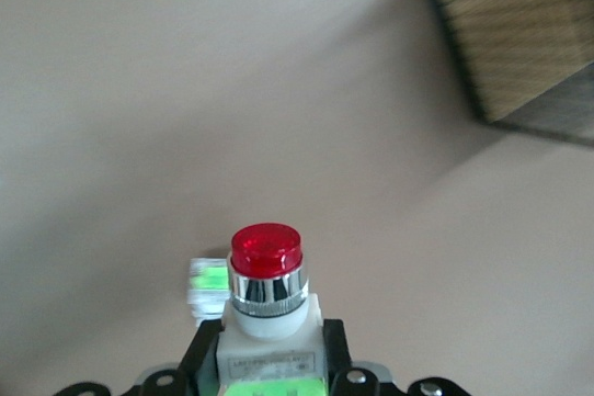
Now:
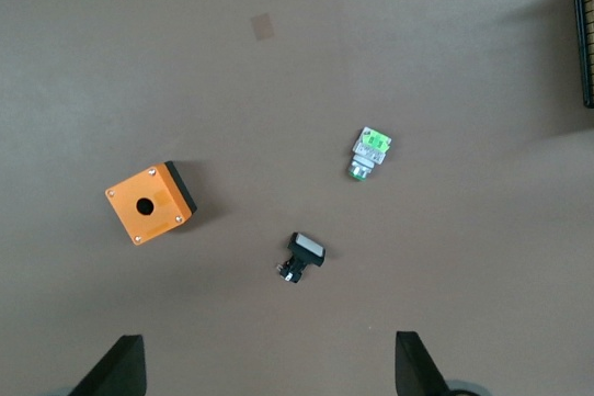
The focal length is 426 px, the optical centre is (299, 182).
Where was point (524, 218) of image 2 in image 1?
[438, 277]
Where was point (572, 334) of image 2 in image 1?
[523, 366]
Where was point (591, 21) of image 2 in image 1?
[452, 16]
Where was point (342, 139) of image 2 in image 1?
[171, 278]
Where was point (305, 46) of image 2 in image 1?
[57, 178]
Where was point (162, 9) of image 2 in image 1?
out of view
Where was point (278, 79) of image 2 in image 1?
[39, 236]
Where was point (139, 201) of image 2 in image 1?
out of view
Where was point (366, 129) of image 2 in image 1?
[195, 264]
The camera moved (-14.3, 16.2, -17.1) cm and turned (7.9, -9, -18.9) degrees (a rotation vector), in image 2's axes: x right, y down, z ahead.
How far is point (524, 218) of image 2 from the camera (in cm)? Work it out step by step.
Match in image 1: (438, 277)
Lens distortion: small
Corrected for the turn = (438, 277) rotated by (-7.9, 9, 18.9) degrees = (471, 405)
Shift in y = 405 - 218 = 187 px
Pixels from centre = 405 - 182 = 223 px
Depth = (focal length · move down - pixels from centre · move ahead) / shift = (426 · 16.2 - 223 · (-17.1)) / 187 = (6901.2 - (-3813.3)) / 187 = 10714.5 / 187 = 57.3 cm
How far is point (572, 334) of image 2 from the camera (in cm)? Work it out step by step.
Match in image 1: (523, 366)
Lens distortion: small
Corrected for the turn = (523, 366) rotated by (-7.9, 9, 18.9) degrees = (542, 552)
Shift in y = 552 - 334 = 218 px
Pixels from centre = 552 - 182 = 370 px
Depth = (focal length · move down - pixels from centre · move ahead) / shift = (426 · 16.2 - 370 · (-17.1)) / 218 = (6901.2 - (-6327)) / 218 = 13228.2 / 218 = 60.7 cm
